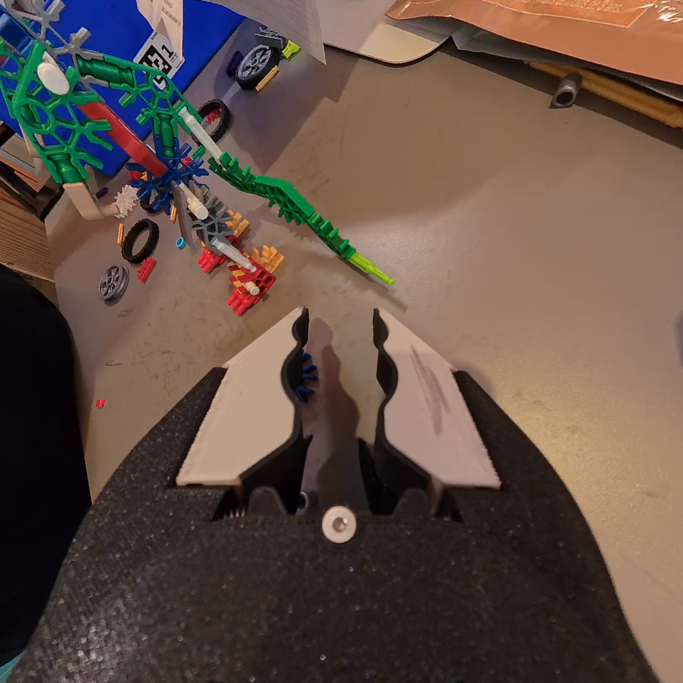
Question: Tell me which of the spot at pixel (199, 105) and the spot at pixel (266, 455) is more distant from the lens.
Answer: spot at pixel (199, 105)

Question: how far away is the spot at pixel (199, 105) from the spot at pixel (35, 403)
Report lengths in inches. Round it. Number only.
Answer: 13

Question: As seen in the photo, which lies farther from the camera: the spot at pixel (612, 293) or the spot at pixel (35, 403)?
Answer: spot at pixel (35, 403)

